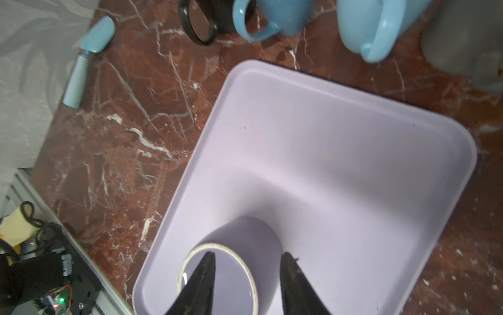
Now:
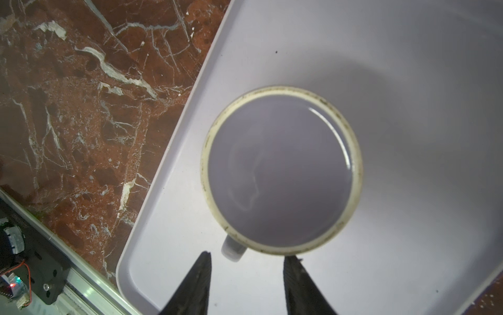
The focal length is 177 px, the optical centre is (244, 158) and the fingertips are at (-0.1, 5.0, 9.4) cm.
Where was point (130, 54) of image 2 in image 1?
[158, 131]
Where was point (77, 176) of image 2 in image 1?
[115, 214]
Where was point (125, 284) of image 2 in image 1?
[138, 305]
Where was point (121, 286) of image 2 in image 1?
[135, 307]
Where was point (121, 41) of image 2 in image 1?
[153, 123]
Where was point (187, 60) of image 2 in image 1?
[192, 133]
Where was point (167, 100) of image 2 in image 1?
[178, 159]
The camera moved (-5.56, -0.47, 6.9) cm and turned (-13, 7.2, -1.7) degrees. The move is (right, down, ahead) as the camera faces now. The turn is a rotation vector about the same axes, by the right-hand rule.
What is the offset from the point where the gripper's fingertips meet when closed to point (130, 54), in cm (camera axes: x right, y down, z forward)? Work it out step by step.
In image 1: (158, 131)
Lens distortion: small, but non-square pixels can throw off triangulation
Depth by eye ≈ 19.7 cm
Right of the camera ≈ -12.8 cm
Down from the camera ≈ -10.9 cm
From the fingertips = (right, down, depth) - fingertips = (-12.8, -10.9, 19.7) - (-0.1, 5.0, 9.4) = (-12.7, -15.9, 10.3) cm
Would closing now pinch that exact spot? no
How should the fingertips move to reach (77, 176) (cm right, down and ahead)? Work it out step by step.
In image 1: (115, 214)
Lens distortion: small
With the camera's turn undone = (115, 214) rotated by (13, -7.2, 1.7) degrees = (83, 171)
Shift in x = 83 - 77 = 6 px, too small to triangulate
Depth by eye ≈ 22.9 cm
Right of the camera ≈ -21.7 cm
Down from the camera ≈ 2.1 cm
From the fingertips = (right, down, depth) - fingertips = (-21.7, 2.1, 22.9) - (-0.1, 5.0, 9.4) = (-21.6, -2.9, 13.5) cm
Would closing now pinch that exact spot? no
